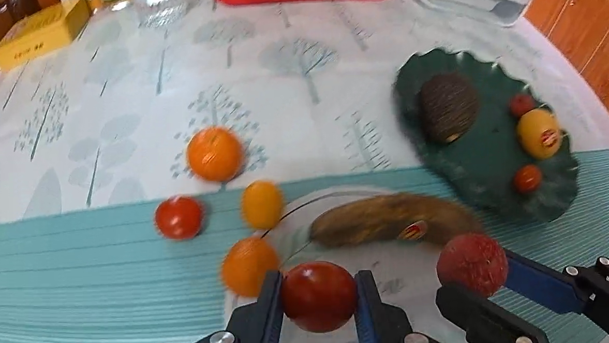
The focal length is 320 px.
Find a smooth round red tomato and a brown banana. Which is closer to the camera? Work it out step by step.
Smooth round red tomato: pixel (319, 297), depth ≈ 10.5 cm
Brown banana: pixel (399, 215), depth ≈ 22.0 cm
Compare the depths: 10.5 < 22.0
Closer: smooth round red tomato
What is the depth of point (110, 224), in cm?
22.6
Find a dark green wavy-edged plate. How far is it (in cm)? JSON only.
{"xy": [480, 163], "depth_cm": 28.3}
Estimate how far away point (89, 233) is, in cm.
21.9
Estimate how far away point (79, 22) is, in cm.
36.3
